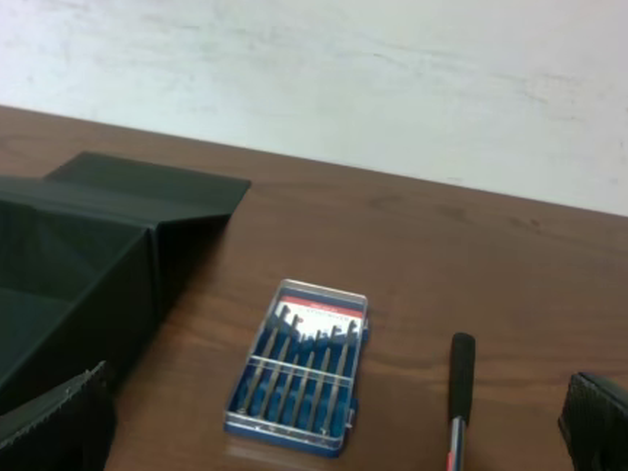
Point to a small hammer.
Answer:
(458,401)

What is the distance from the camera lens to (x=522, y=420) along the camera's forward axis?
0.300 m

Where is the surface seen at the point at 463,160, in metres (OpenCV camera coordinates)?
(0.189, -0.094, 0.588)

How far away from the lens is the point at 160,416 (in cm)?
27.7

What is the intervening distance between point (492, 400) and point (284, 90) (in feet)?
1.385

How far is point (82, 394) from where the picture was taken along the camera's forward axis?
86mm

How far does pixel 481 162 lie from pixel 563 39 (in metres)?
0.159

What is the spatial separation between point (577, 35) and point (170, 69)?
1.542 ft

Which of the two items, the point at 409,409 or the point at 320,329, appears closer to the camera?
the point at 409,409

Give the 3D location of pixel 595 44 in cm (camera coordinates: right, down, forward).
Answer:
(30.6, -20.8, 49.8)

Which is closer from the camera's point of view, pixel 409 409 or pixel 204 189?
pixel 409 409

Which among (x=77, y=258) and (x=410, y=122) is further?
(x=410, y=122)

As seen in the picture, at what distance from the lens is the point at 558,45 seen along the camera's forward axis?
1.655ft

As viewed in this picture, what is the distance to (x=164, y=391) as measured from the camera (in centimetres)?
29.2

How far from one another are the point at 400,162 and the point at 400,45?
5.56 inches

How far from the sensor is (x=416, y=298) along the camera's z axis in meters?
0.397

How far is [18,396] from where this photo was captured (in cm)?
19.8

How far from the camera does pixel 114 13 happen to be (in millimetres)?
563
